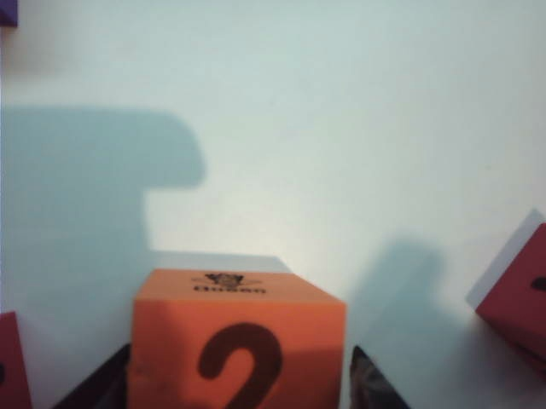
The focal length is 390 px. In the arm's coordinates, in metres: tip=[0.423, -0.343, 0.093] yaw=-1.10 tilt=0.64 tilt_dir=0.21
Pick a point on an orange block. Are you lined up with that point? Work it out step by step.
Orange block: pixel (224, 340)
Spot straight below the gripper: (242, 360)
Gap right in the picture ≈ -0.006 m
Gap up in the picture ≈ 0.006 m
Picture right, in the arm's axes = (cos(yaw), sin(yaw)) = (cos(-1.10), sin(-1.10)) = (0.454, -0.891)
Picture up, in the arm's axes = (-sin(yaw), cos(yaw)) = (0.891, 0.454)
Move = gap right × picture right + gap up × picture up = -0.006 × (0.454, -0.891) + 0.006 × (0.891, 0.454) = (0.003, 0.008) m
Goal = tip + move = (0.423, -0.343) + (0.003, 0.008) = (0.426, -0.335) m
Length of the move = √(0.003² + 0.008²) = 0.009 m
Lined up (within 0.02 m)? 0.009 < 0.02, so yes
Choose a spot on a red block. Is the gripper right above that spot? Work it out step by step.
Red block: pixel (513, 307)
Spot straight below the gripper: (242, 360)
Gap right in the picture ≈ 0.106 m
Gap up in the picture ≈ 0.007 m
Picture right, in the arm's axes = (cos(yaw), sin(yaw)) = (cos(-1.10), sin(-1.10)) = (0.454, -0.891)
Picture up, in the arm's axes = (-sin(yaw), cos(yaw)) = (0.891, 0.454)
Move = gap right × picture right + gap up × picture up = 0.106 × (0.454, -0.891) + 0.007 × (0.891, 0.454) = (0.054, -0.091) m
Goal = tip + move = (0.423, -0.343) + (0.054, -0.091) = (0.477, -0.434) m
Length of the move = √(0.054² + (-0.091)²) = 0.106 m
Lined up (within 0.02 m)? 0.106 ≥ 0.02, so no
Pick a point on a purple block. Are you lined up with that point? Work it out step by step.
Purple block: pixel (6, 21)
Spot straight below the gripper: (242, 360)
Gap right in the picture ≈ -0.077 m
Gap up in the picture ≈ 0.098 m
Picture right, in the arm's axes = (cos(yaw), sin(yaw)) = (cos(-1.10), sin(-1.10)) = (0.454, -0.891)
Picture up, in the arm's axes = (-sin(yaw), cos(yaw)) = (0.891, 0.454)
Move = gap right × picture right + gap up × picture up = -0.077 × (0.454, -0.891) + 0.098 × (0.891, 0.454) = (0.052, 0.113) m
Goal = tip + move = (0.423, -0.343) + (0.052, 0.113) = (0.475, -0.230) m
Length of the move = √(0.052² + 0.113²) = 0.124 m
Lined up (within 0.02 m)? 0.124 ≥ 0.02, so no
